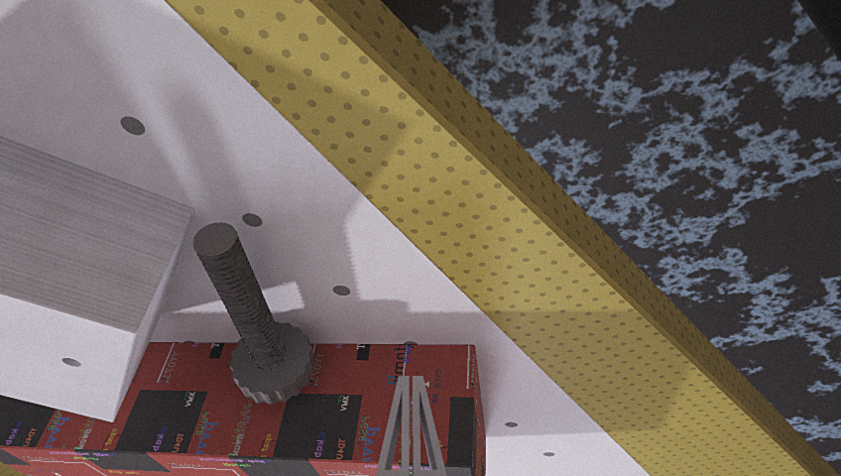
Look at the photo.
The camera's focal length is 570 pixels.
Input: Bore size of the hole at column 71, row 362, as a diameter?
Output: 0.007 meters
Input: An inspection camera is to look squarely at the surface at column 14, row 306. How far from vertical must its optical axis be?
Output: 0 degrees
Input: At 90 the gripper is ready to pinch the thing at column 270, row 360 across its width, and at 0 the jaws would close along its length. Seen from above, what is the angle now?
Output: 87 degrees
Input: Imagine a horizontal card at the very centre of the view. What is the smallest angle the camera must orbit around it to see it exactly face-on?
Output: 50 degrees
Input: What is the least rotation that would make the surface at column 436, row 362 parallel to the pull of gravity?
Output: 0 degrees
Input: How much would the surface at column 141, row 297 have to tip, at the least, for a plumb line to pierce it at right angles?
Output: 90 degrees
